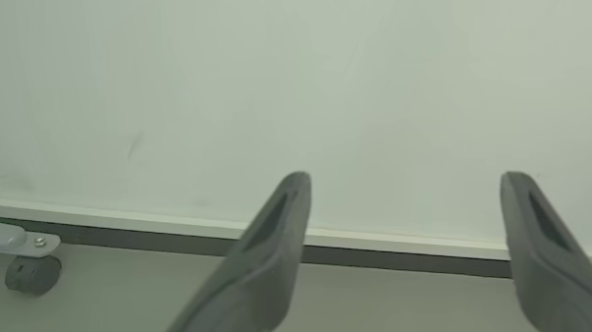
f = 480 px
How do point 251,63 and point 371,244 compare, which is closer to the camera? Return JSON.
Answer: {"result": "point 251,63"}
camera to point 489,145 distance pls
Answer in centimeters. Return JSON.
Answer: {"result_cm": 63.1}
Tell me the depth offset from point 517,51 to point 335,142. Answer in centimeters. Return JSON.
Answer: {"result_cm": 10.2}
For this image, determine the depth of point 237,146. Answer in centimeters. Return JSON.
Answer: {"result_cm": 68.6}
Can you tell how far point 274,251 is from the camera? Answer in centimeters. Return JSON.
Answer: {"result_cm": 9.3}
